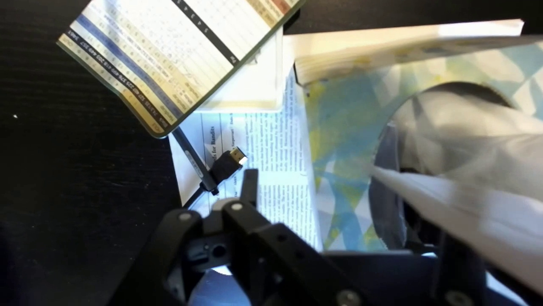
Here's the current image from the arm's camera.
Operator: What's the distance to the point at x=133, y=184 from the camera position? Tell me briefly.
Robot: The camera is 29.1 centimeters from the point at x=133, y=184.
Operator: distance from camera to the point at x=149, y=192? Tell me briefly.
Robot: I'd estimate 29.3 centimeters.
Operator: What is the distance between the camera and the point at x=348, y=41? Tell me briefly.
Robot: 24.1 centimeters or so.
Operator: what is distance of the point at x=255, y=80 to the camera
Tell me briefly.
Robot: Looks like 24.5 centimeters.
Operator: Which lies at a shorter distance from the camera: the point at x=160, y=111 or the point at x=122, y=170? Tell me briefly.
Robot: The point at x=160, y=111 is closest.
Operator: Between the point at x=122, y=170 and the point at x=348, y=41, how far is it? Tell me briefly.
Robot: Somewhere around 22.6 centimeters.
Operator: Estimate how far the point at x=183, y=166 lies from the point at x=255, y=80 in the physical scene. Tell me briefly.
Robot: 10.3 centimeters
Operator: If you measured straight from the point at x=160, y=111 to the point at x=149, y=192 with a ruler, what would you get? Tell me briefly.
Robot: Approximately 9.8 centimeters.
